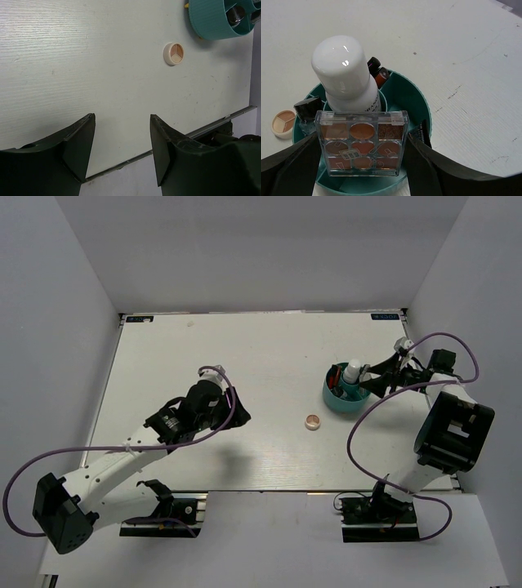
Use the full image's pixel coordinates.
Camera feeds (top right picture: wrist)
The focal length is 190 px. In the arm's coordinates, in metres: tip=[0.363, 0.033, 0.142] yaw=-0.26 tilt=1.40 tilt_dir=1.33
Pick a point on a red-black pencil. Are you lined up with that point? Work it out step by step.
Red-black pencil: pixel (379, 75)
Going straight down, the gripper lands at: (362, 137)
Error right in the picture ≈ 0.014 m
Error up in the picture ≈ 0.080 m
Picture right, in the arm's axes = (cos(yaw), sin(yaw)) = (cos(-0.26), sin(-0.26)) = (0.966, -0.257)
Picture up, in the arm's axes = (-sin(yaw), cos(yaw)) = (0.257, 0.966)
Move = error right × picture right + error up × picture up = 0.014 × (0.966, -0.257) + 0.080 × (0.257, 0.966) = (0.034, 0.074) m
Target = tip + move = (0.363, 0.033) + (0.034, 0.074) = (0.397, 0.107) m
Distance to move = √(0.034² + 0.074²) = 0.081 m
Lined up (within 0.02 m)? 0.081 ≥ 0.02, so no
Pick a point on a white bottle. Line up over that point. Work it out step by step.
White bottle: pixel (343, 71)
Going straight down, the gripper lands at: (362, 137)
Error right in the picture ≈ -0.005 m
Error up in the picture ≈ 0.022 m
Picture right, in the arm's axes = (cos(yaw), sin(yaw)) = (cos(-0.26), sin(-0.26)) = (0.966, -0.257)
Picture up, in the arm's axes = (-sin(yaw), cos(yaw)) = (0.257, 0.966)
Move = error right × picture right + error up × picture up = -0.005 × (0.966, -0.257) + 0.022 × (0.257, 0.966) = (0.001, 0.023) m
Target = tip + move = (0.363, 0.033) + (0.001, 0.023) = (0.364, 0.056) m
Distance to move = √(0.001² + 0.023²) = 0.023 m
Lined up to begin with (within 0.02 m)? 0.023 ≥ 0.02, so no
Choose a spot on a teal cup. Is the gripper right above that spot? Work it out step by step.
Teal cup: pixel (420, 111)
Going straight down, the gripper lands at: (362, 137)
Error right in the picture ≈ 0.060 m
Error up in the picture ≈ 0.055 m
Picture right, in the arm's axes = (cos(yaw), sin(yaw)) = (cos(-0.26), sin(-0.26)) = (0.966, -0.257)
Picture up, in the arm's axes = (-sin(yaw), cos(yaw)) = (0.257, 0.966)
Move = error right × picture right + error up × picture up = 0.060 × (0.966, -0.257) + 0.055 × (0.257, 0.966) = (0.072, 0.038) m
Target = tip + move = (0.363, 0.033) + (0.072, 0.038) = (0.435, 0.071) m
Distance to move = √(0.072² + 0.038²) = 0.081 m
Lined up (within 0.02 m)? 0.081 ≥ 0.02, so no
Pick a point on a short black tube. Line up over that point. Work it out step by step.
Short black tube: pixel (307, 111)
Going straight down, the gripper lands at: (362, 137)
Error right in the picture ≈ -0.064 m
Error up in the picture ≈ 0.042 m
Picture right, in the arm's axes = (cos(yaw), sin(yaw)) = (cos(-0.26), sin(-0.26)) = (0.966, -0.257)
Picture up, in the arm's axes = (-sin(yaw), cos(yaw)) = (0.257, 0.966)
Move = error right × picture right + error up × picture up = -0.064 × (0.966, -0.257) + 0.042 × (0.257, 0.966) = (-0.051, 0.057) m
Target = tip + move = (0.363, 0.033) + (-0.051, 0.057) = (0.312, 0.090) m
Distance to move = √((-0.051)² + 0.057²) = 0.076 m
Lined up to begin with (within 0.02 m)? 0.076 ≥ 0.02, so no
